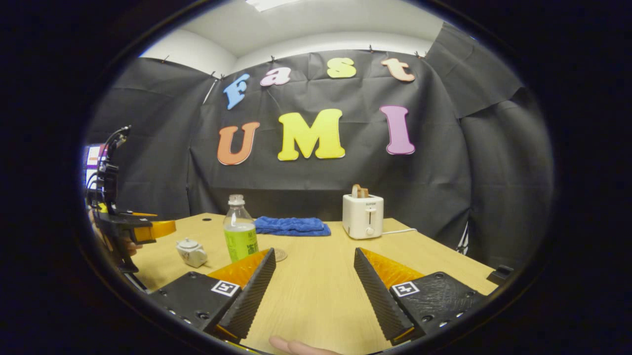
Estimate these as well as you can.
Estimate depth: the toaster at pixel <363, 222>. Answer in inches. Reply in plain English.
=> From the viewpoint of this photo, the toaster at pixel <363, 222> is 19.4 in away.
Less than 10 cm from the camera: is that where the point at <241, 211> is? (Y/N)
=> N
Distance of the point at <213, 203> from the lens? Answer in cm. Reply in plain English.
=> In this image, the depth of the point at <213, 203> is roughly 92.1 cm.
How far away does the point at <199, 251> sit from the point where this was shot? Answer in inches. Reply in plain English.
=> The point at <199, 251> has a depth from the camera of 10.0 in.
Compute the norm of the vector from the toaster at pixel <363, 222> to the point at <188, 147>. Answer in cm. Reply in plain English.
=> The 3D distance between the toaster at pixel <363, 222> and the point at <188, 147> comes to 139.6 cm.
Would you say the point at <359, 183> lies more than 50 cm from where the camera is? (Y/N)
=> Y
